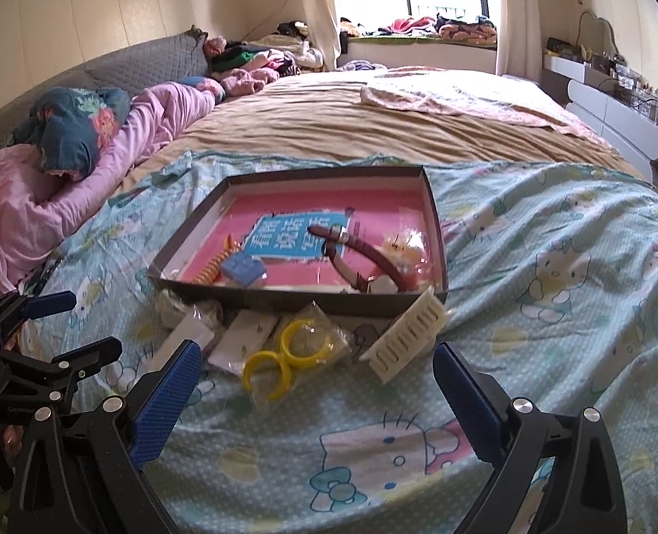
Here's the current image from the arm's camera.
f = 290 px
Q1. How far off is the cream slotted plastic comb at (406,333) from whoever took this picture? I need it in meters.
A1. 0.192

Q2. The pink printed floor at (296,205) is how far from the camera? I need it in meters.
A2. 0.392

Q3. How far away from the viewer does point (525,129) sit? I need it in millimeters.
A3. 537

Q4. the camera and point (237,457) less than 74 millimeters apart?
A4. no

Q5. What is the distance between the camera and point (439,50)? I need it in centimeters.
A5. 195.2

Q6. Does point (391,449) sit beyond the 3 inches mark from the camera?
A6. yes

